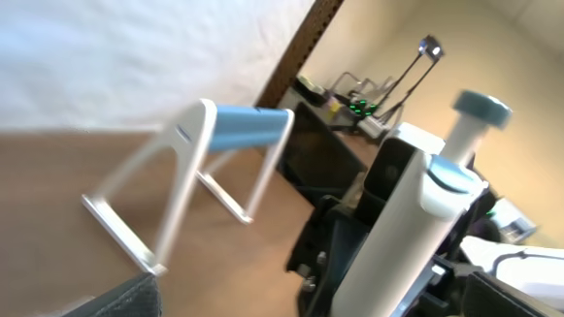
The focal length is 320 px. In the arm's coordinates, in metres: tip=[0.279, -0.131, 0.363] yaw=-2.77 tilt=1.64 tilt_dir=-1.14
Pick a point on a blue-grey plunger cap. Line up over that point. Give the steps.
Blue-grey plunger cap: at (481, 107)
Going straight down, the gripper lands: below the picture
Error right in the picture ≈ 0.015 m
Error up in the picture ≈ 0.038 m
Picture right, in the arm's axes = (cos(yaw), sin(yaw)) = (cos(-2.77), sin(-2.77)) = (-0.932, -0.363)
Picture up, in the arm's axes = (-sin(yaw), cos(yaw)) = (0.363, -0.932)
Move = error right × picture right + error up × picture up = 0.015 × (-0.932, -0.363) + 0.038 × (0.363, -0.932) = (0.000, -0.041) m
Goal = tip + move = (0.279, -0.131) + (0.000, -0.041) = (0.279, -0.172) m
Length of the move = √(0.000² + (-0.041)²) = 0.041 m
Lined up to begin with (within 0.02 m)? 0.041 ≥ 0.02, so no
